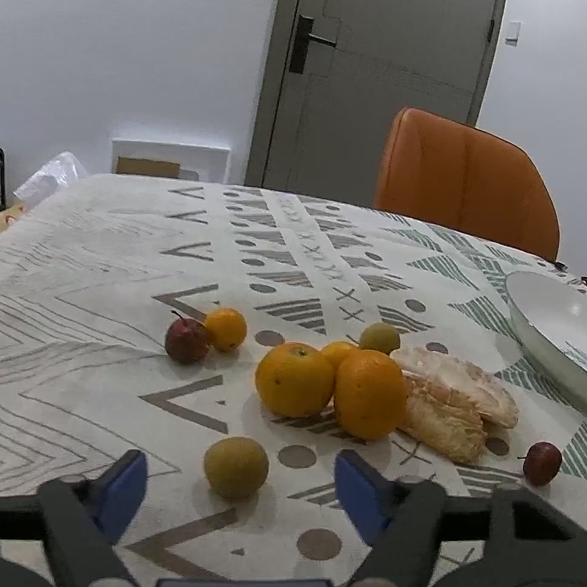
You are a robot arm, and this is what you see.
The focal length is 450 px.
What's the distance between the small red fruit @ (541, 465) and the brown-green round fruit @ (235, 462)? Use a full sentence.
Answer:
The estimated distance from the brown-green round fruit @ (235, 462) to the small red fruit @ (541, 465) is 6.6 in.
With the gripper opened to 0.55 in, will the brown-green round fruit @ (235, 462) fit between the fingers? Reply YES or NO.
Answer:
NO
Ranking the brown-green round fruit @ (235, 462) and the small orange @ (293, 377) by distance from the camera, which comes out farther? Use a full sentence.
Answer:
Seen from the camera, of the brown-green round fruit @ (235, 462) and the small orange @ (293, 377) the further one is the small orange.
What's the minimum gripper opening that fits around the small orange @ (293, 377)? Use a full sentence.
Answer:
The width across the small orange @ (293, 377) works out to 1.5 in.
